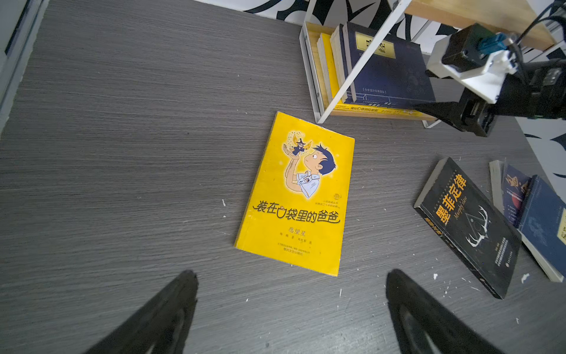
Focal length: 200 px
Question: If the black book located at (452,205) rolls and bumps the cartoon boy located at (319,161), does the cartoon boy get pushed left or right as the camera sees it?
Answer: left

Question: Counting pixel rows from the top of the image, which of the yellow book located at (291,227) or the cartoon boy has the higher row index?
Answer: the yellow book

Question: If a printer prints this photo starting from its top edge, which of the yellow book located at (291,227) or the cartoon boy gets printed first?
Answer: the cartoon boy

Question: When a scanner sweeps this picture from top to bottom, does it reach the black book located at (452,205) later than the navy book located at (392,83)?
Answer: yes

Question: Supposing the image were spun a quarter turn four times, would the yellow book located at (291,227) lie to the right or left of the black book located at (452,205)?
Answer: left

